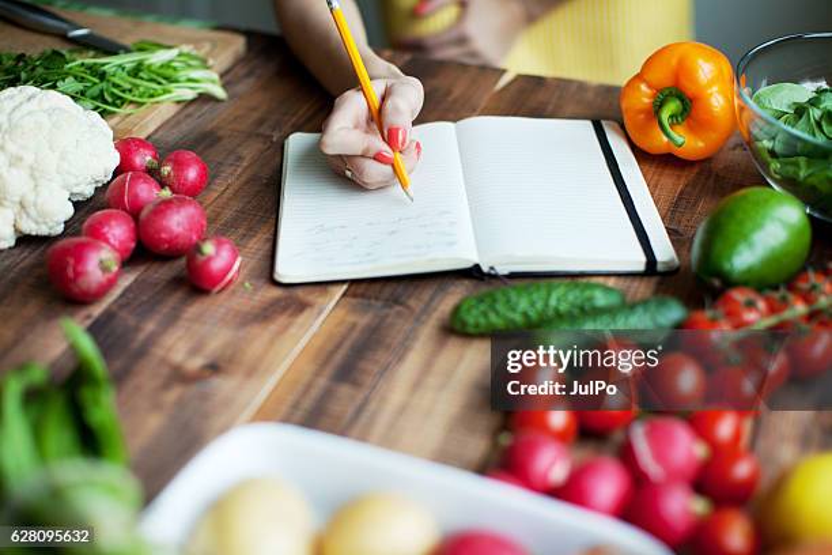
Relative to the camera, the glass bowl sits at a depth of 91.3cm.
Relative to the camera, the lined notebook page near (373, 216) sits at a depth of 94.4cm.
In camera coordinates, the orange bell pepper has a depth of 100.0cm.
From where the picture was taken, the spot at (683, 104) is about 100.1cm away.
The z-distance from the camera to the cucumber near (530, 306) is 83.6cm.
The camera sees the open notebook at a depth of 94.8cm.
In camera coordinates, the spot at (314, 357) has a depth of 84.1cm.
